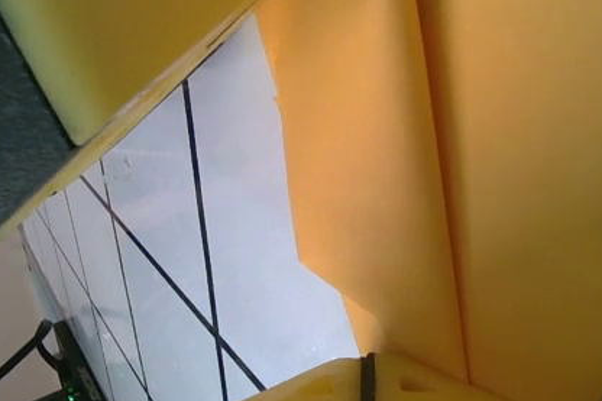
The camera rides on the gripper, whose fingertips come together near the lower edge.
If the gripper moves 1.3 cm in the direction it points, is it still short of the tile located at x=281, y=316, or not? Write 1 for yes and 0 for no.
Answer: 1
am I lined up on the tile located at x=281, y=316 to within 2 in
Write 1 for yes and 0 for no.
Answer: 1
